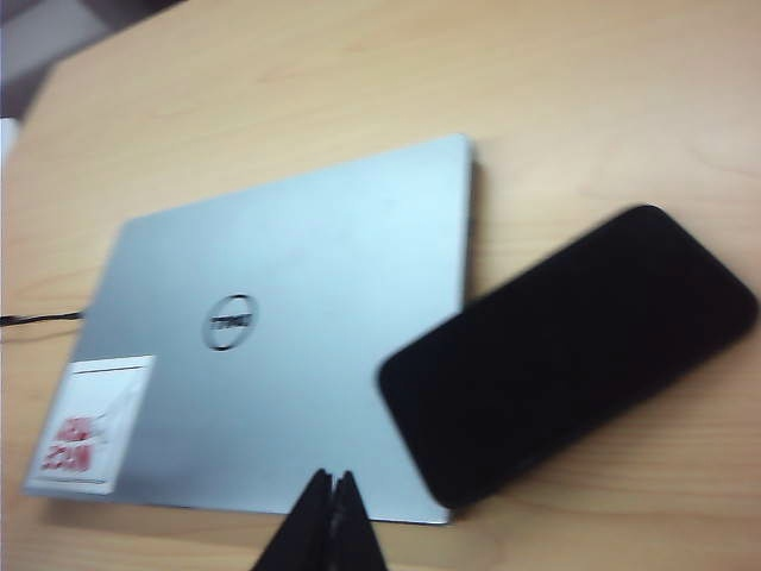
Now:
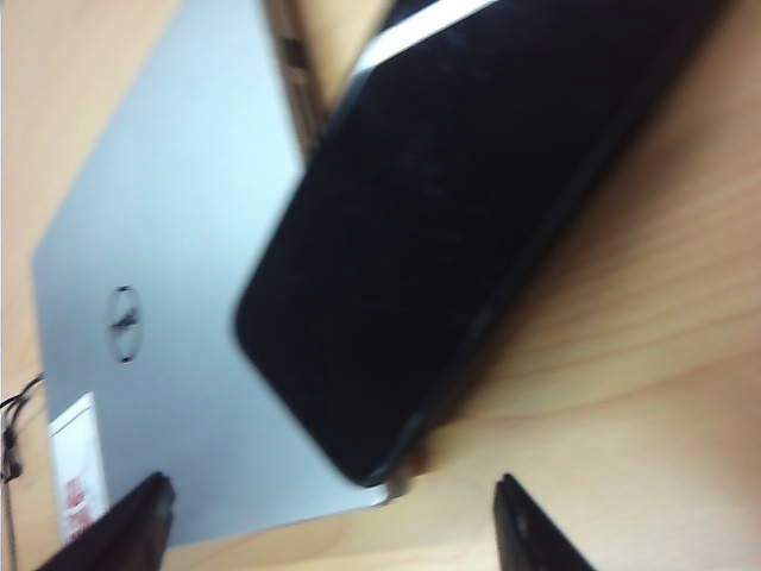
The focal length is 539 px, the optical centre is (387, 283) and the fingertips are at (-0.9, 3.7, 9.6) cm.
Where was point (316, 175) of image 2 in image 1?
[476, 314]
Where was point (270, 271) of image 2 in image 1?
[423, 351]
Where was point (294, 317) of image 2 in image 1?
[432, 386]
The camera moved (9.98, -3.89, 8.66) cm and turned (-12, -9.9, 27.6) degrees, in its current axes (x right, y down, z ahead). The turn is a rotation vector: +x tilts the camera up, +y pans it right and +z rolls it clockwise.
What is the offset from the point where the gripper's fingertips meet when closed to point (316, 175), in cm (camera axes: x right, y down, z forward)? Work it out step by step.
Match in image 1: (476, 314)
Lens distortion: small
With the camera's turn undone = (476, 314) rotated by (12, 9.9, -27.6) degrees = (552, 132)
Shift in x = 552 - 316 = 236 px
Pixels from centre = 552 - 387 = 165 px
Depth = (focal length × move right - pixels from centre × move ahead) / shift = (539 × 9.98 - 165 × 8.66) / 236 = (5379.22 - 1428.9) / 236 = 3950.32 / 236 = 16.7 cm
Right of the camera = (x - centre x) × depth / focal length = (316 - 387) × 16.7 / 539 = -2.2 cm
Down from the camera = (y - centre y) × depth / focal length = (175 - 283) × 16.7 / 539 = -3.3 cm
From the fingertips = (right, down, depth) - fingertips = (-2.2, -3.3, 16.7) - (-0.9, 3.7, 9.6) = (-1.3, -7.0, 7.1) cm
Between the fingers? no
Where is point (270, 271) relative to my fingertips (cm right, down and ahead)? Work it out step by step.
Match in image 1: (423, 351)
Lens distortion: small
With the camera's turn undone = (423, 351) rotated by (12, 9.9, -27.6) degrees = (517, 194)
Shift in x = 517 - 270 = 247 px
Pixels from centre = 517 - 387 = 130 px
Depth = (focal length × move right - pixels from centre × move ahead) / shift = (539 × 9.98 - 130 × 8.66) / 247 = (5379.22 - 1125.8) / 247 = 4253.42 / 247 = 17.2 cm
Right of the camera = (x - centre x) × depth / focal length = (270 - 387) × 17.2 / 539 = -3.7 cm
Down from the camera = (y - centre y) × depth / focal length = (271 - 283) × 17.2 / 539 = -0.4 cm
From the fingertips = (right, down, depth) - fingertips = (-3.7, -0.4, 17.2) - (-0.9, 3.7, 9.6) = (-2.8, -4.1, 7.6) cm
Between the fingers? no
